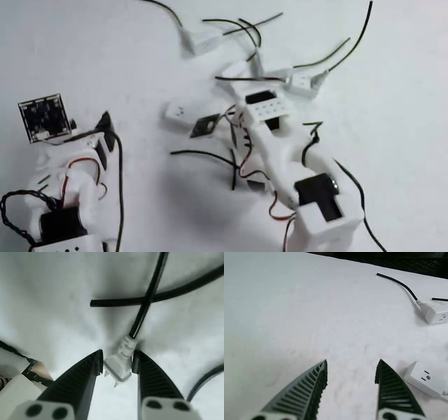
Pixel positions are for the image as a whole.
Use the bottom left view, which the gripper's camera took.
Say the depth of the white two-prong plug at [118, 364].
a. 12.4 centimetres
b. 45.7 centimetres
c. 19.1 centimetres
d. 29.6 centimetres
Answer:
a. 12.4 centimetres
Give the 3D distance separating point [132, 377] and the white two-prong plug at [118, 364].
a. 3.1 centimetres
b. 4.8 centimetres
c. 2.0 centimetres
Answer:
a. 3.1 centimetres
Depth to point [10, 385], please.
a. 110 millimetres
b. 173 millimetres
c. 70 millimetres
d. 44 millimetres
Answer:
b. 173 millimetres
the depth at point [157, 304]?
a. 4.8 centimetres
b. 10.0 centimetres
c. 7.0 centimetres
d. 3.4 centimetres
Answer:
b. 10.0 centimetres
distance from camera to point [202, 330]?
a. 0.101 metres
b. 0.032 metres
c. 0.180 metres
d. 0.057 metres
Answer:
a. 0.101 metres
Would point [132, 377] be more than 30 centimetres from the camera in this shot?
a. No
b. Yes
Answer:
a. No
